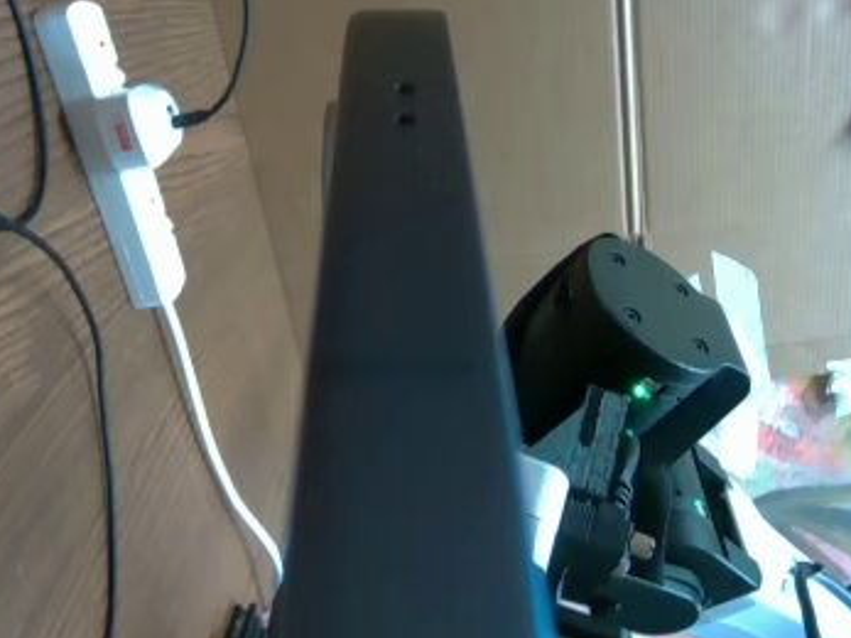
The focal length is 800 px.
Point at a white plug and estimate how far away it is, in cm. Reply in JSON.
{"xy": [126, 136], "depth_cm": 51.0}
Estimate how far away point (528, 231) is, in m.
0.952
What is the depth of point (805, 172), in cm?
91.1
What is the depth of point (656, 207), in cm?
93.5
